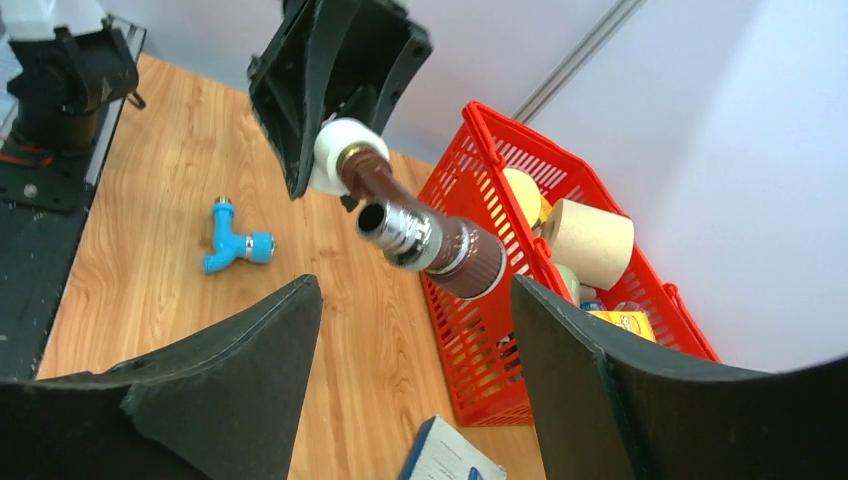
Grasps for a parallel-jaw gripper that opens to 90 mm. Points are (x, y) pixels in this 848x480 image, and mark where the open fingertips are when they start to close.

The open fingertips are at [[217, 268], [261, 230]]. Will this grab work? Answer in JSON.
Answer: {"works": false, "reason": "slips"}

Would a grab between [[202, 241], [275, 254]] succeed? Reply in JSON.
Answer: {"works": true}

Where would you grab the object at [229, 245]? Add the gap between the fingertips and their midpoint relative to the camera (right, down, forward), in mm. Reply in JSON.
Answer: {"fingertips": [[199, 254], [269, 272]], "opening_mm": 81, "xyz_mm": [-218, 31, 507]}

